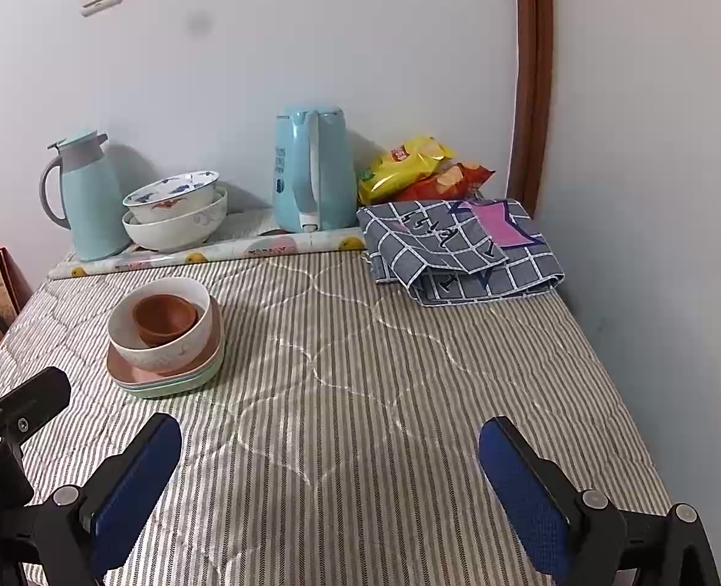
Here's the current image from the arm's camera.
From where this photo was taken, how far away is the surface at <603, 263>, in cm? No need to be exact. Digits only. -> 53
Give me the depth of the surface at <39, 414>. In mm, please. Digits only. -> 96
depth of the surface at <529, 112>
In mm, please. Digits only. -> 632
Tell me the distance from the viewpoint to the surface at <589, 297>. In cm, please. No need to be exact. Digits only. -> 58
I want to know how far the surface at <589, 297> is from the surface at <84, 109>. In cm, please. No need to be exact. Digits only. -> 103
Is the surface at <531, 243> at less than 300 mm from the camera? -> No.
